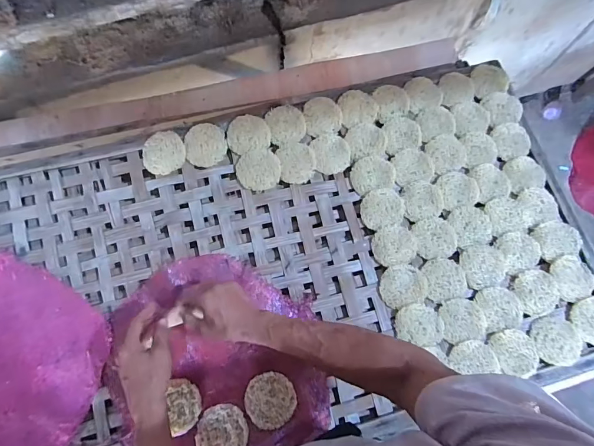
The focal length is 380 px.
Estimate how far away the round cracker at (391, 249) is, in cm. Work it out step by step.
Opposite edges: (371, 245), (417, 245)
Real size ≈ 8.2 cm
Apparent size = 417 − 371 = 46 px
Distance = focal length × real size ÷ apparent size = 380 × 8.2 ÷ 46 = 67.7 cm
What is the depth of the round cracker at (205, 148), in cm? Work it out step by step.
Opposite edges: (205, 123), (205, 168)
Real size ≈ 8.5 cm
Apparent size = 168 − 123 = 45 px
Distance = focal length × real size ÷ apparent size = 380 × 8.5 ÷ 45 = 71.8 cm
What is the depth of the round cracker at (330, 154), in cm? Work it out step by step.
Opposite edges: (328, 133), (328, 175)
Real size ≈ 8.0 cm
Apparent size = 175 − 133 = 42 px
Distance = focal length × real size ÷ apparent size = 380 × 8.0 ÷ 42 = 72.4 cm
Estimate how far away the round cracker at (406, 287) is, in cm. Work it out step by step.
Opposite edges: (378, 287), (428, 287)
Real size ≈ 8.7 cm
Apparent size = 428 − 378 = 50 px
Distance = focal length × real size ÷ apparent size = 380 × 8.7 ÷ 50 = 66.1 cm
